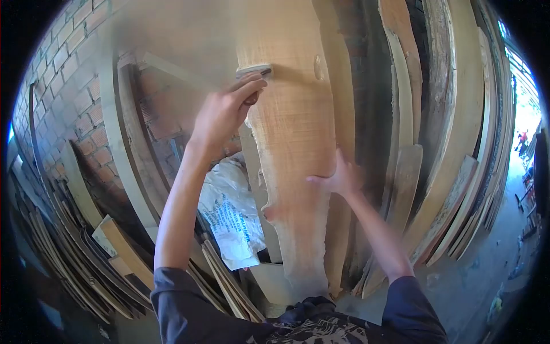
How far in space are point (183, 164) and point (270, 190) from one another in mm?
291

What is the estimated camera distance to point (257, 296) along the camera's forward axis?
1234mm

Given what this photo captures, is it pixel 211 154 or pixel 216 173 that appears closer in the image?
pixel 211 154

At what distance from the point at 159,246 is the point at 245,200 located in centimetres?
58.2

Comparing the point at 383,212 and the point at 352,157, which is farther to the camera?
the point at 383,212

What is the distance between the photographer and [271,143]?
442 millimetres

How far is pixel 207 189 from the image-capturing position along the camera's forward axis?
894 millimetres

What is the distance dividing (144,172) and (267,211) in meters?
0.651

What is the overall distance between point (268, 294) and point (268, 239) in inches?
28.00

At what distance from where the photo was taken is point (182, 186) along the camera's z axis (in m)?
0.243

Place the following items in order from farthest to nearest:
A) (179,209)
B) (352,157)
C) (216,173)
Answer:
(216,173) → (352,157) → (179,209)

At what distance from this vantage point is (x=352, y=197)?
1.442ft

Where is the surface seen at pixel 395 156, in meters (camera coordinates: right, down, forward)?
(0.421, -0.064, 0.540)

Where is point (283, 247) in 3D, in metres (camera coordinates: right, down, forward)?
(0.018, 0.280, 0.639)

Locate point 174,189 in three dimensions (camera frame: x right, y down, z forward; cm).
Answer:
(-16.6, 2.4, 24.6)

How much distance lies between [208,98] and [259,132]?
0.659ft

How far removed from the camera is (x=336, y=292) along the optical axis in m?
1.026

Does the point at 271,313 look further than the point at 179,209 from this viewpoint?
Yes

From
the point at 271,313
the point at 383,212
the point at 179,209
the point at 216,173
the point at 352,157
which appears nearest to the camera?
the point at 179,209

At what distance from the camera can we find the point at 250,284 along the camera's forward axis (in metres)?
1.247

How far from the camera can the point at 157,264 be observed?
9.27 inches

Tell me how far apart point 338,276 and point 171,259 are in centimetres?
96.6

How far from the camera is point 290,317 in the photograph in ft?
1.556
